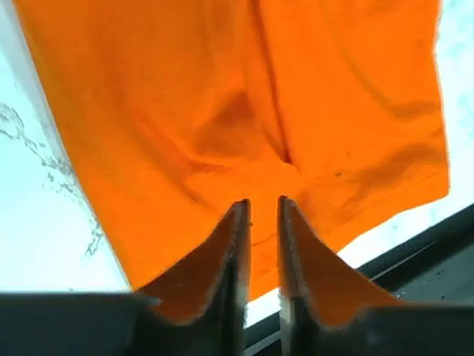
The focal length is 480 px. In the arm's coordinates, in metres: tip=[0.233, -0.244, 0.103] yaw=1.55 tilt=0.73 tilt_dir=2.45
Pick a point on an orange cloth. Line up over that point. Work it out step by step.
Orange cloth: at (237, 40)
Spot straight below the gripper: (173, 140)
Offset right in the image ~ 0.032 m
Offset up in the image ~ 0.044 m
Image right, in the arm's axes = (cos(yaw), sin(yaw)) = (cos(1.55), sin(1.55)) = (0.021, 1.000)
Image up, in the arm's axes = (-sin(yaw), cos(yaw)) = (-1.000, 0.021)
Move = offset right * image right + offset up * image up = 0.032 * (0.021, 1.000) + 0.044 * (-1.000, 0.021) = (-0.043, 0.033) m
Goal = tip + move = (0.233, -0.244) + (-0.043, 0.033) = (0.190, -0.211) m
Length of the move = sqrt((-0.043)**2 + 0.033**2) = 0.054 m
Already lined up (within 0.02 m)? 0.054 >= 0.02, so no
